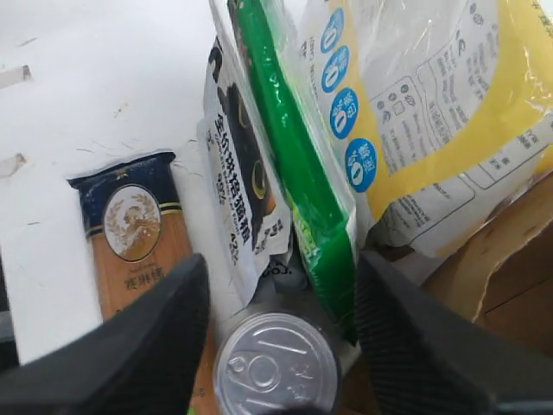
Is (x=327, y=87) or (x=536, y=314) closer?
(x=327, y=87)

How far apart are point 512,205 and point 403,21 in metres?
0.122

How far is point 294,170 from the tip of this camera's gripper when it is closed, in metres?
0.063

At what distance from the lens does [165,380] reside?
0.082 metres

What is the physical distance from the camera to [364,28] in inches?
10.77

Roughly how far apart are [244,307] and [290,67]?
0.815 ft

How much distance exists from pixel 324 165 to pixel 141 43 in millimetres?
400

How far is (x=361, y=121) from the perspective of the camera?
25.3cm

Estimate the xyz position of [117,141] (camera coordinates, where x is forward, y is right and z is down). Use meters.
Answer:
(0.436, -0.161, -0.049)

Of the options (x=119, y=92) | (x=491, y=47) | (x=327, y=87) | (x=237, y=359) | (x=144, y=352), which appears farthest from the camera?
(x=119, y=92)

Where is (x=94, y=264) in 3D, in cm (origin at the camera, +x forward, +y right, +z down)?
(36.9, -15.6, 6.5)

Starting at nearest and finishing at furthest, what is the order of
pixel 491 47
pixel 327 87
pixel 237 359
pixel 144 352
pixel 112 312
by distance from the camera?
pixel 144 352, pixel 491 47, pixel 237 359, pixel 327 87, pixel 112 312

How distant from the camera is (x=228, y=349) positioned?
0.249 m

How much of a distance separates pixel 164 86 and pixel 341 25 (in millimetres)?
238

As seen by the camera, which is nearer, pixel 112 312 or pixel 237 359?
pixel 237 359

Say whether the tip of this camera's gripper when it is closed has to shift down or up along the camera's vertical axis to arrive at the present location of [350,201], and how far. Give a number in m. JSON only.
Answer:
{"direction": "up", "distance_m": 0.029}

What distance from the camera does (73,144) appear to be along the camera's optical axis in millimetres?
433

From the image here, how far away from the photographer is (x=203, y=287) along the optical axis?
0.373 feet

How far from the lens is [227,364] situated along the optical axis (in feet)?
0.814

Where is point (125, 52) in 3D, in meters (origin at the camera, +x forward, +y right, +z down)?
(0.482, -0.169, -0.154)

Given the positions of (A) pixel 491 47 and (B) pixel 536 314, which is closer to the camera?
(A) pixel 491 47

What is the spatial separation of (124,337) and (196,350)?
0.121 ft

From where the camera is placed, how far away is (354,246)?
0.660 feet

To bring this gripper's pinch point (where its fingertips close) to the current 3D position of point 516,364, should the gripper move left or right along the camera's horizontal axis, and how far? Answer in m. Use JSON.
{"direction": "right", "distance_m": 0.033}

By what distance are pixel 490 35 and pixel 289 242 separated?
137 millimetres

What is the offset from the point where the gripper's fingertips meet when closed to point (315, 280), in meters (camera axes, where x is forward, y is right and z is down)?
(0.090, 0.018, 0.011)

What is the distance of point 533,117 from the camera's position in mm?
171
